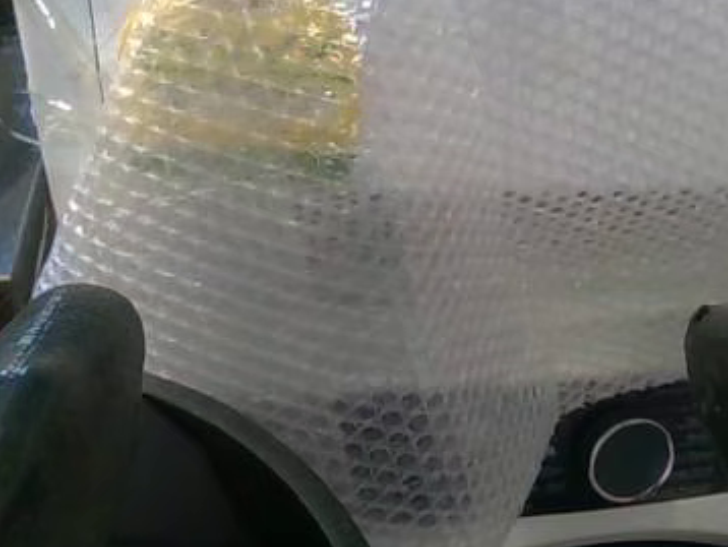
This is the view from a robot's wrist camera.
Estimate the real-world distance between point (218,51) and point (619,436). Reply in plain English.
The distance is about 0.287 meters.
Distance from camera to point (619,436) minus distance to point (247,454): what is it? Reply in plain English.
0.157 meters, approximately.
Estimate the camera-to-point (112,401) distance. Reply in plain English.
About 0.086 meters from the camera.
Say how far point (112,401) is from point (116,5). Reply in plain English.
That's roughly 0.200 meters.
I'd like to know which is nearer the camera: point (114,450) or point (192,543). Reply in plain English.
Point (114,450) is closer to the camera.
